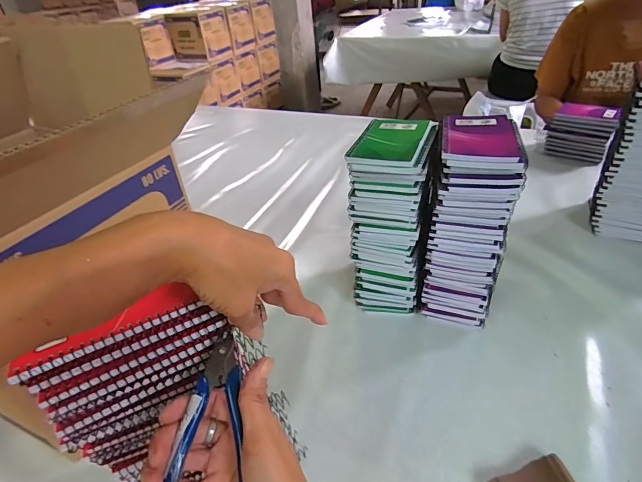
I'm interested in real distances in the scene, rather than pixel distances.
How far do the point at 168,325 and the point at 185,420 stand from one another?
2.60 inches

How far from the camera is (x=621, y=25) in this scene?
3.620ft

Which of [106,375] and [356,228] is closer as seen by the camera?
[106,375]

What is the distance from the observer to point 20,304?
7.05 inches

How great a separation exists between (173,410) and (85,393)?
0.204ft

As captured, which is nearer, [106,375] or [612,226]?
[106,375]

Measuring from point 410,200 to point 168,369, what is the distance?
0.33 m

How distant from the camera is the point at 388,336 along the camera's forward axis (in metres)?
0.59

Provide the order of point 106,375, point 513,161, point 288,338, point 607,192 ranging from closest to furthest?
point 106,375 → point 513,161 → point 288,338 → point 607,192

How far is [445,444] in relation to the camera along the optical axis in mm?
455

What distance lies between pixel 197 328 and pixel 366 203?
0.961 ft

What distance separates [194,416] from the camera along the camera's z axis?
0.27m

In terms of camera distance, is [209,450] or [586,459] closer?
[209,450]

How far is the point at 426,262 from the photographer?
1.812ft

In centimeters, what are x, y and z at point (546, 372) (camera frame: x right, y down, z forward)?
(30.3, 17.6, 51.6)

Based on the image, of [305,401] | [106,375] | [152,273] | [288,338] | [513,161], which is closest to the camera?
[152,273]

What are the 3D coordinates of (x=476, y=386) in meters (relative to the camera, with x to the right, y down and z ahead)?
(0.207, 0.195, 0.512)

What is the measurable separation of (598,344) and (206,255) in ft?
1.93

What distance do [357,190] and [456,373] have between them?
0.939 feet

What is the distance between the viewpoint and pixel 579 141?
0.95 metres

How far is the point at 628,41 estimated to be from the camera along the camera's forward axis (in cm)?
110.3

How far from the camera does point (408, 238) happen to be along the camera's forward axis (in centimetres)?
52.9

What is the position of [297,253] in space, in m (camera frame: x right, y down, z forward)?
(-0.046, 0.024, 0.778)
